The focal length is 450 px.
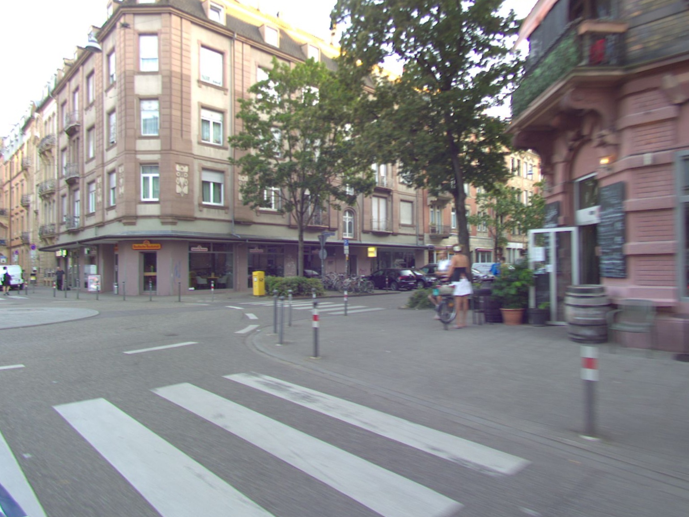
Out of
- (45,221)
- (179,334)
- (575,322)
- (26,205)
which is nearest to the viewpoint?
(575,322)

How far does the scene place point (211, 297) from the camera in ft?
76.8

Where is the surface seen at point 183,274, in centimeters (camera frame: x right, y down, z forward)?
(-894, 85, 2458)

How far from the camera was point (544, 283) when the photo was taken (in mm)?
9812

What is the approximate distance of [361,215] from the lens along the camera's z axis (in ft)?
115

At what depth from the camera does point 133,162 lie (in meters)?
24.3

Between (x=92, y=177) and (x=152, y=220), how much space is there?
26.3ft

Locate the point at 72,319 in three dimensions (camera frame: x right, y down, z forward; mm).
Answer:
(-7834, 1698, 12730)

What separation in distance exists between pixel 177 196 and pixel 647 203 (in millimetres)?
22442

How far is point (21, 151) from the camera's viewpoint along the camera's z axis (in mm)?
46126

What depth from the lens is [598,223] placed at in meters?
9.49

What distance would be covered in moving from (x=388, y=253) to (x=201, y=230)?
71.1 feet

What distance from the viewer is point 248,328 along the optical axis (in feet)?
37.8

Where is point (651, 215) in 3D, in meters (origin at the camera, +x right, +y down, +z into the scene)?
(4.93, -0.67, 7.25)

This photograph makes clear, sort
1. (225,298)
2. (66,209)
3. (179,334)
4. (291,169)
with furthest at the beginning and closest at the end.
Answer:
(66,209), (225,298), (291,169), (179,334)

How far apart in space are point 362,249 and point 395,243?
4369mm

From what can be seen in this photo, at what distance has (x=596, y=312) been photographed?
7547mm

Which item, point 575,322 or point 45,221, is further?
point 45,221

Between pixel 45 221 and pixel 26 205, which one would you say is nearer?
pixel 45 221

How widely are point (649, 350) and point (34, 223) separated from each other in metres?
48.8

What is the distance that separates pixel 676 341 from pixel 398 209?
105 ft

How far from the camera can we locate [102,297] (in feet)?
80.1

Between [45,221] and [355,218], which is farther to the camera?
[45,221]
